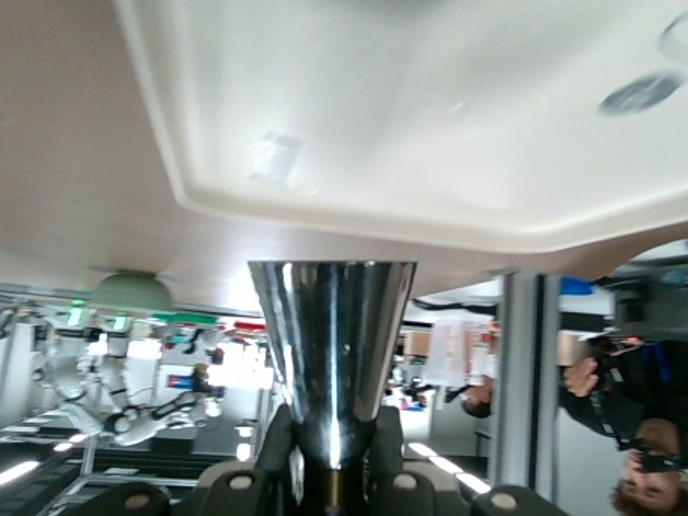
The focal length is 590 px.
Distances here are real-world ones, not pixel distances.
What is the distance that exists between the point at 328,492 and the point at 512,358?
375mm

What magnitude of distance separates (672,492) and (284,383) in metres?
1.937

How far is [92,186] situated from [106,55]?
202 millimetres

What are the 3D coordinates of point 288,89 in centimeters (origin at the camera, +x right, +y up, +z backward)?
(-1.8, 5.5, -19.1)

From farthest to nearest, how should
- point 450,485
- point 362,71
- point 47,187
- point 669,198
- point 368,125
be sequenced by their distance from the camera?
point 47,187
point 669,198
point 368,125
point 362,71
point 450,485

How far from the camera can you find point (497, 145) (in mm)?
222

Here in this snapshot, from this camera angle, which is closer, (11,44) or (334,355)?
(334,355)

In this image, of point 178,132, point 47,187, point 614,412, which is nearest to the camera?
point 178,132

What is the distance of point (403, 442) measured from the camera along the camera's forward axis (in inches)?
5.62

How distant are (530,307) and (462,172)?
0.256m

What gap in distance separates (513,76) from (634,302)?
0.395 meters

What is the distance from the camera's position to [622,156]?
217mm

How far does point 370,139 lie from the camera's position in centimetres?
22.9

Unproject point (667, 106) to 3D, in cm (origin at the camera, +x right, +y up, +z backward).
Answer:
(10.0, 4.7, -17.3)

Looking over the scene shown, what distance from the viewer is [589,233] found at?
31.8cm

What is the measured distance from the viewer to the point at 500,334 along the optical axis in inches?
19.52

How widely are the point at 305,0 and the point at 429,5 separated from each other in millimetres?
30

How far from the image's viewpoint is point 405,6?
0.448ft

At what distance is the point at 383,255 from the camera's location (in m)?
0.488

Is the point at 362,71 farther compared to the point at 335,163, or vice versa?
the point at 335,163

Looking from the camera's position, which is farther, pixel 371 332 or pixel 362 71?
pixel 362 71

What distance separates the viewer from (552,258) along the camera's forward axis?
17.39 inches

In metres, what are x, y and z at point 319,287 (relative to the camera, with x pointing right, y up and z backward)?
(-0.005, -0.006, -0.127)
